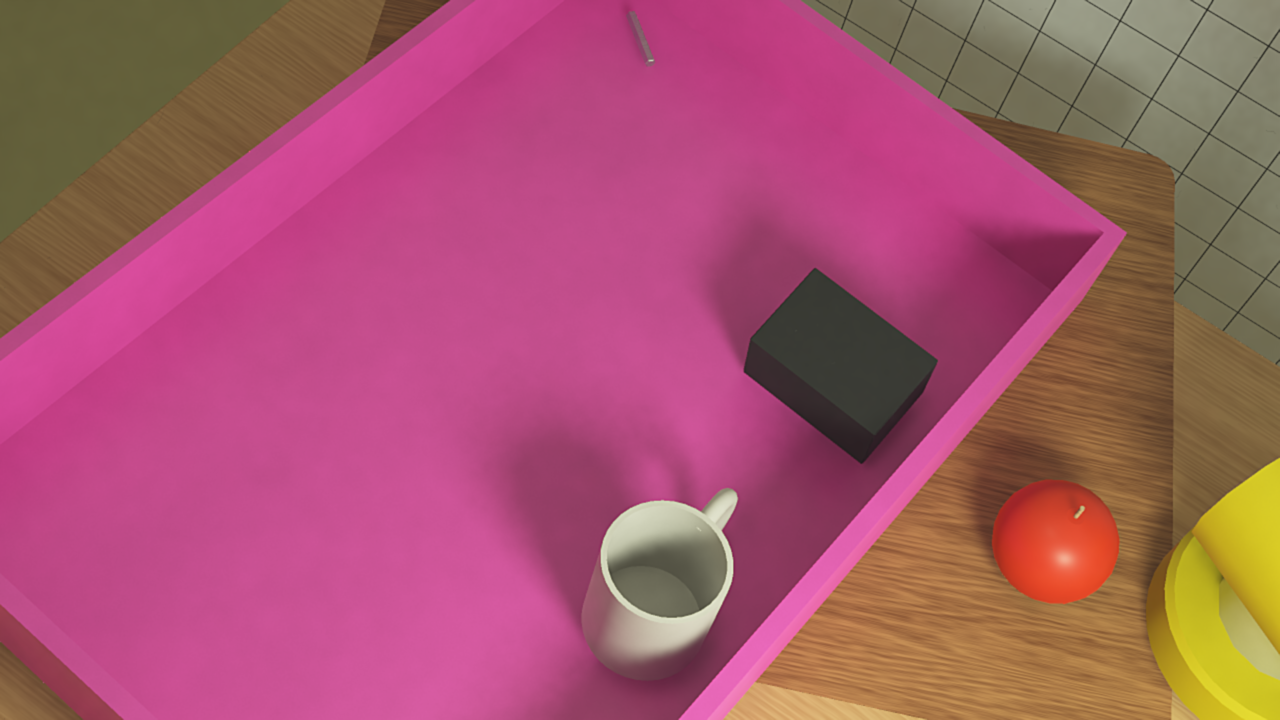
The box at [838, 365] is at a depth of 100.8 centimeters.
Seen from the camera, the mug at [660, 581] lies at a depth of 97.4 centimeters.
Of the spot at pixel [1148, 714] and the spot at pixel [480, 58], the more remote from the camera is the spot at pixel [480, 58].
